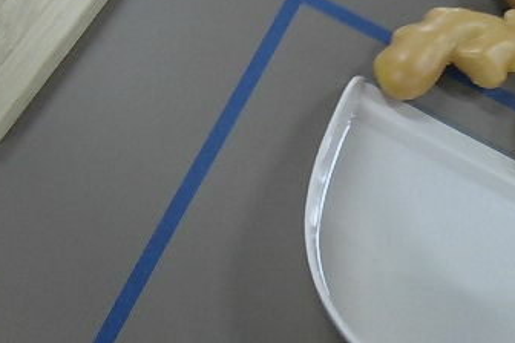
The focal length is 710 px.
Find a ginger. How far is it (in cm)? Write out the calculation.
Location: (488, 46)
Edge pixels: (471, 11), (482, 86)
Apparent size = sqrt((482 - 471)^2 + (86 - 11)^2) = 76 px
Real size ≈ 4.7 cm
Distance = focal length * real size / apparent size = 710 * 4.7 / 76 = 43.9 cm
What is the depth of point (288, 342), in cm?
40.0
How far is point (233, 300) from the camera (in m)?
0.402
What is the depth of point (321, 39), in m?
0.451
